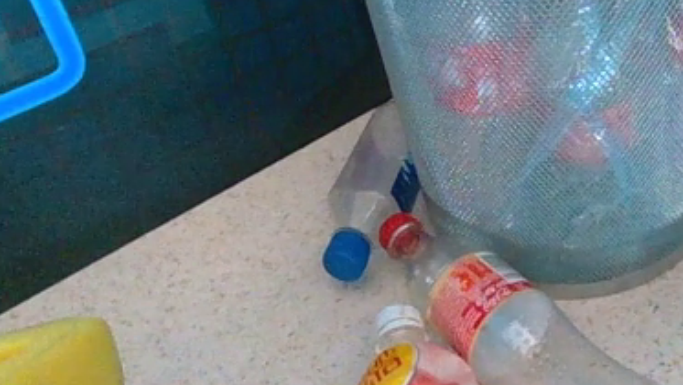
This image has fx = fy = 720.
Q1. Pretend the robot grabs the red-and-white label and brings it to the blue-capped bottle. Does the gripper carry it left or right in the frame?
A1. Left

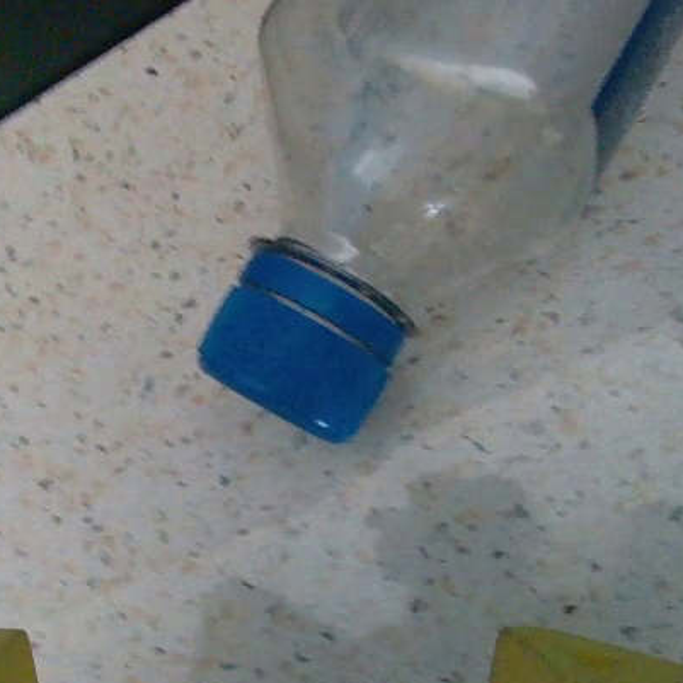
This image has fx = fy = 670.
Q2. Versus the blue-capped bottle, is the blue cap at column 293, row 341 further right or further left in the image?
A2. Left

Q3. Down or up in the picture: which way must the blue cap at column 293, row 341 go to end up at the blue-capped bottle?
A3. Up

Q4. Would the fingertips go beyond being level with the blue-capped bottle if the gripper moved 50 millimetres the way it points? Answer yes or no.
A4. Yes

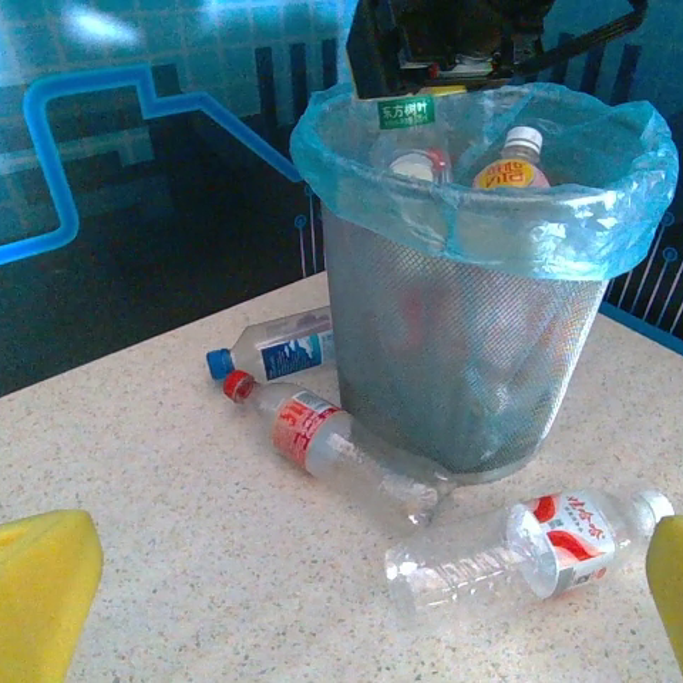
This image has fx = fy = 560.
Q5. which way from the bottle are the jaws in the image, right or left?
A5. Left

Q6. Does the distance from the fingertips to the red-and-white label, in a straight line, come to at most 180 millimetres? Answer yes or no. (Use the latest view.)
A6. No

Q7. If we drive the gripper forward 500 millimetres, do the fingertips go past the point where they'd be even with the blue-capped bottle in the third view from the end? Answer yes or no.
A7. Yes

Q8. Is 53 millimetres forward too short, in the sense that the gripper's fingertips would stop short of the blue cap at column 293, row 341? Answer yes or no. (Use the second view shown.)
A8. No

